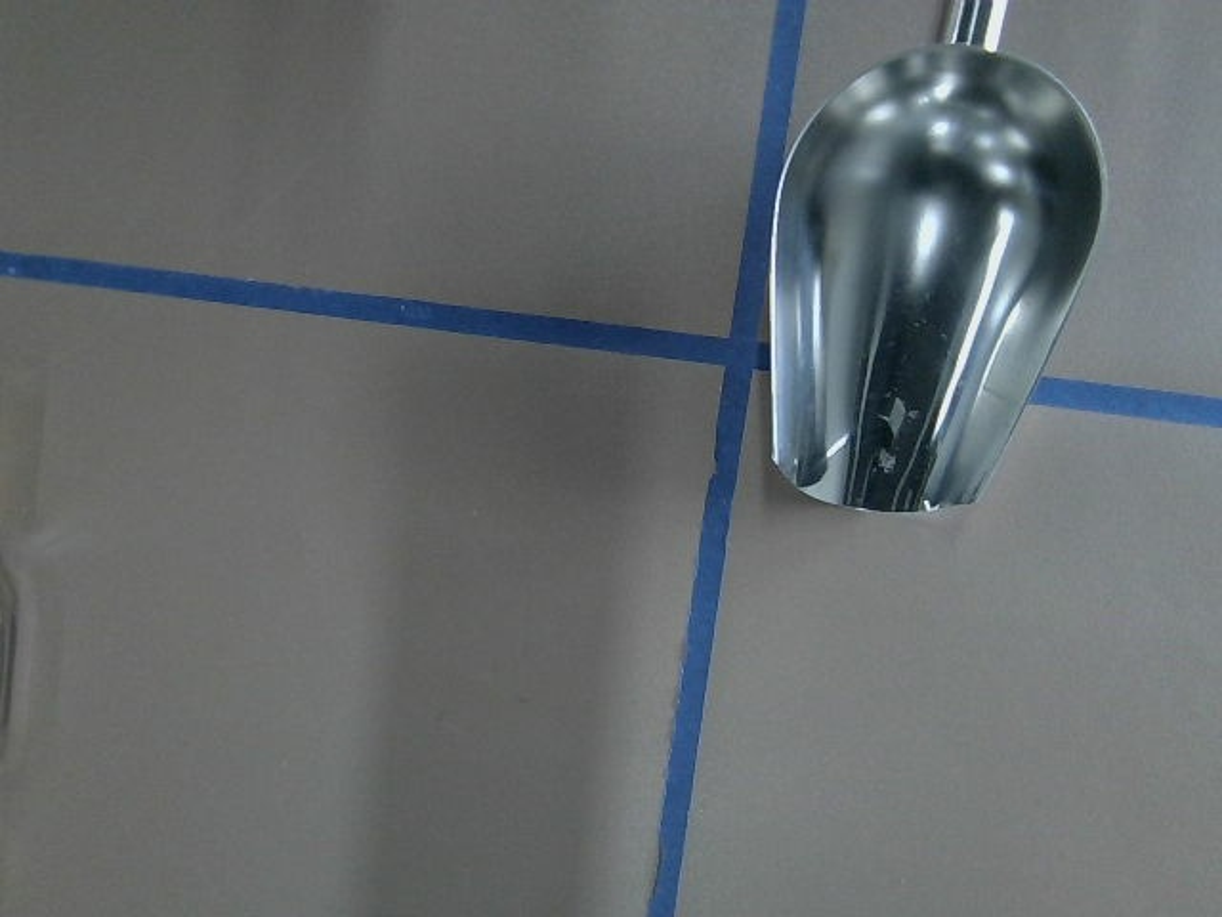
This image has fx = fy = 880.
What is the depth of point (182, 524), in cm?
34.5
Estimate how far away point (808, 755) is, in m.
0.321
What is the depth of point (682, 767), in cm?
32.7
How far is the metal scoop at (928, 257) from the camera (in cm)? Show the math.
Actual size ~ 9.6 cm
Edge pixels: (776, 204), (1070, 306)
Apparent size = sqrt((1070 - 776)**2 + (306 - 204)**2) = 311 px
Distance = focal length * actual size / apparent size = 880 * 9.6 / 311 = 27.2 cm
